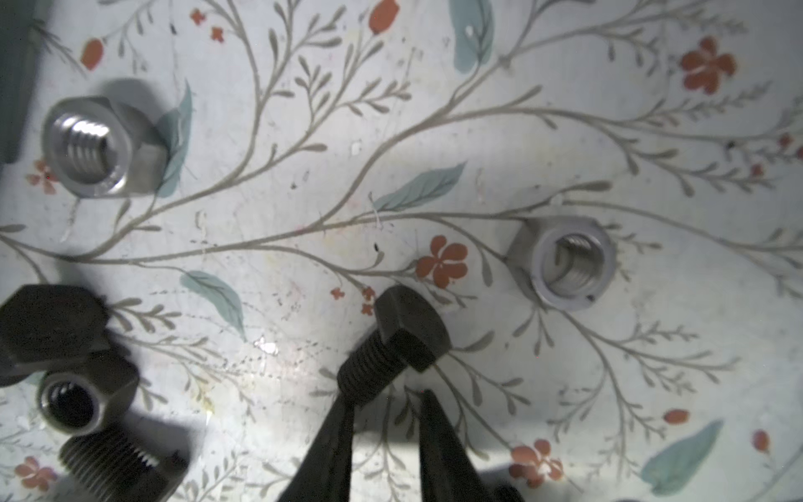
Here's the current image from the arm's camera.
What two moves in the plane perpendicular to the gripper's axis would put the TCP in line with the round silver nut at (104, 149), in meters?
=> Aligning the claw with the round silver nut at (104, 149) in the gripper frame takes 0.082 m to the left and 0.074 m up.
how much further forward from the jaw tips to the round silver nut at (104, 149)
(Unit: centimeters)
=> Approximately 2.5 cm.
